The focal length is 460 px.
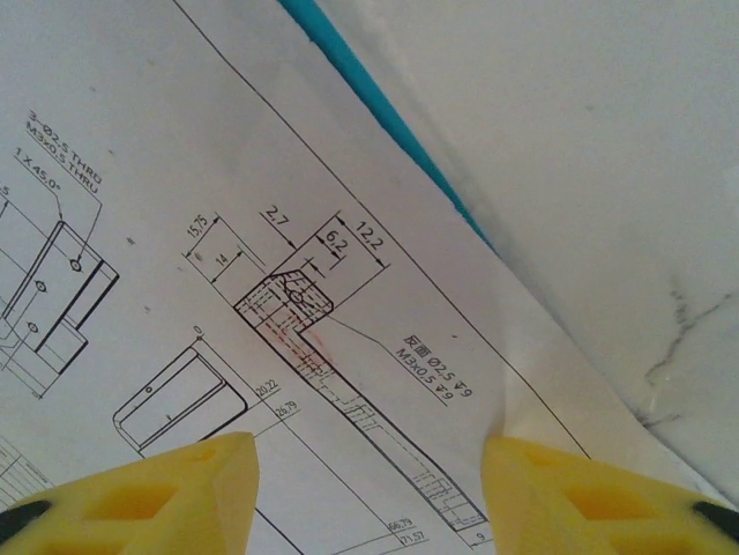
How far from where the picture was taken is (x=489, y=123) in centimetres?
6.6

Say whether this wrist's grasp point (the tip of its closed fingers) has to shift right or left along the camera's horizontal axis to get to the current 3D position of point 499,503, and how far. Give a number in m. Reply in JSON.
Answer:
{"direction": "right", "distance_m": 0.024}

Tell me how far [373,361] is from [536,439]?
1.38 inches

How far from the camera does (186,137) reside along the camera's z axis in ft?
0.267

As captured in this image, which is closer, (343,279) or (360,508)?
(343,279)

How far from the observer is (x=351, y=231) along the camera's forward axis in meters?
0.080

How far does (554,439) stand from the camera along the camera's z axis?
0.087 m

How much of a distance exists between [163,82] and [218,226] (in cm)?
2.6

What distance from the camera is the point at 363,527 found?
0.376 ft

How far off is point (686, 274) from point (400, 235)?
44 millimetres

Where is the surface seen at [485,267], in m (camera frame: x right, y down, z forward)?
(0.019, -0.002, 0.076)

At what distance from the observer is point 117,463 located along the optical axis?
0.137 metres

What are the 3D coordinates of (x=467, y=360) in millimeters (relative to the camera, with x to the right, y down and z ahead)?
(18, 15, 85)

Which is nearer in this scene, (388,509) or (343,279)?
(343,279)

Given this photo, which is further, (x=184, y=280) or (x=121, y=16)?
(x=184, y=280)

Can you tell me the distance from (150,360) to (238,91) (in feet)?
0.235

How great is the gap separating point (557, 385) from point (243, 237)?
2.54 inches

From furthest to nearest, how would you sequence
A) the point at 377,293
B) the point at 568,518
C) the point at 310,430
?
the point at 310,430 → the point at 377,293 → the point at 568,518

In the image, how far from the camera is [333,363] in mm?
94

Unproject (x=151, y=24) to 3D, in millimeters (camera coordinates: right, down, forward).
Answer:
(-36, -43, 75)

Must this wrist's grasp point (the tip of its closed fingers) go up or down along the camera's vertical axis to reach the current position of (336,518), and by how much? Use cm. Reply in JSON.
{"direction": "down", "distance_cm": 2.5}

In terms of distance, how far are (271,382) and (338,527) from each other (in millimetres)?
47

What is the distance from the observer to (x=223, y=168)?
0.081 metres

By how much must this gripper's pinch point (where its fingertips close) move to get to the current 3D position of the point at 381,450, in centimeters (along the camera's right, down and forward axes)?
(0.2, 0.1, 0.8)

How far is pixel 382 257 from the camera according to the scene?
0.081 meters

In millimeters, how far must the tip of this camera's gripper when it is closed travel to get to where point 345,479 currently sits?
21

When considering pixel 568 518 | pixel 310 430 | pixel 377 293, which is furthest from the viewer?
pixel 310 430
